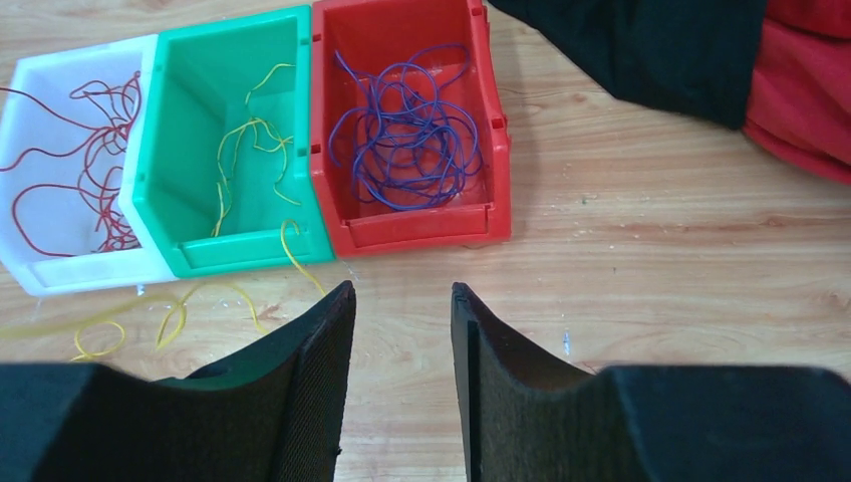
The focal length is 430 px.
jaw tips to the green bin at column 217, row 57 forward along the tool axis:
245 mm
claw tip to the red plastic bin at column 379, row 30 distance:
252 mm
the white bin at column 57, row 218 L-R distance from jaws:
left by 285 mm
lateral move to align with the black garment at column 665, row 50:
right by 171 mm
